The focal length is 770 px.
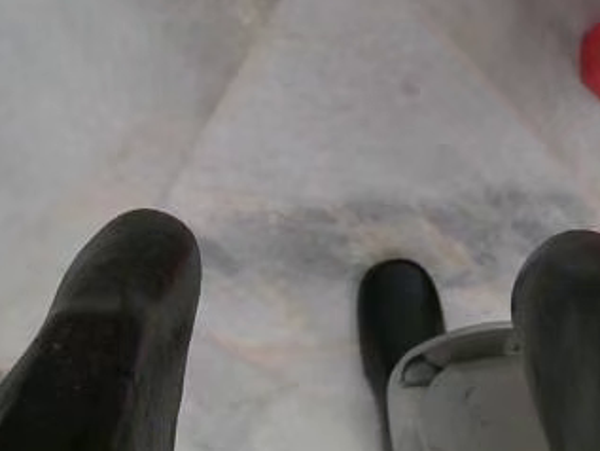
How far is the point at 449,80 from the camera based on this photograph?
0.649 meters

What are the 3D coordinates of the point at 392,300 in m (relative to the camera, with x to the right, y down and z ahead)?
(0.076, 0.062, 0.631)

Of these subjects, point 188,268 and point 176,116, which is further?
point 176,116

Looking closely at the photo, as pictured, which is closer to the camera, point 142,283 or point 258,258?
point 142,283

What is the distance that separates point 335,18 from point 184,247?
0.580m

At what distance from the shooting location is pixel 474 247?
25.56 inches

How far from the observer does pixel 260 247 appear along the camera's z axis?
651mm

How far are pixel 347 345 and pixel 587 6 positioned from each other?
35.0cm

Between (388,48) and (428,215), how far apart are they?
5.67 inches

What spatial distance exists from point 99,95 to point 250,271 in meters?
0.197

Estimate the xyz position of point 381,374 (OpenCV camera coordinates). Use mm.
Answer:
(67, 123, 633)

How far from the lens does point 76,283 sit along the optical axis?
8.3 centimetres

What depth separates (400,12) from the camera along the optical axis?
649 mm

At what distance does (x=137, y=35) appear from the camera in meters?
0.653

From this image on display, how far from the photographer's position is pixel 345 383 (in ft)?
2.137

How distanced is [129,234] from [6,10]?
2.073 ft

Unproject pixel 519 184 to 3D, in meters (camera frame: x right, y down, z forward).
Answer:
(0.184, -0.034, 0.648)

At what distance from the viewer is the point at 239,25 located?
652 millimetres

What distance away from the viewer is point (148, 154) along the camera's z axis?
653mm

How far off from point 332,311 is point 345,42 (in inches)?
8.92

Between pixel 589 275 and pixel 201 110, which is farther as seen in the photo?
pixel 201 110
